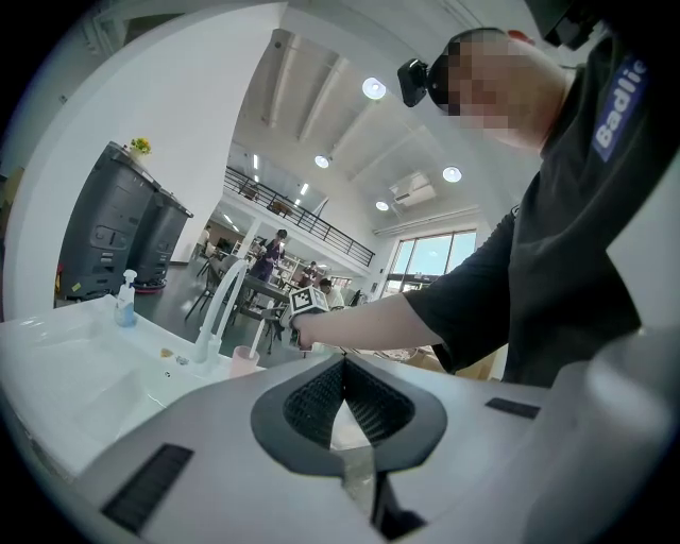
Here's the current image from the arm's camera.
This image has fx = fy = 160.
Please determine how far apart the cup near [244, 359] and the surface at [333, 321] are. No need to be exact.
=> Going straight from the cup near [244, 359] to the surface at [333, 321] covers 0.3 m.
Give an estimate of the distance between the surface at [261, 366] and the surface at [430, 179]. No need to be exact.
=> The surface at [261, 366] and the surface at [430, 179] are 6.4 m apart.
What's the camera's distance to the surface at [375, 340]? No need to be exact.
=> The surface at [375, 340] lies at roughly 0.3 m from the camera.
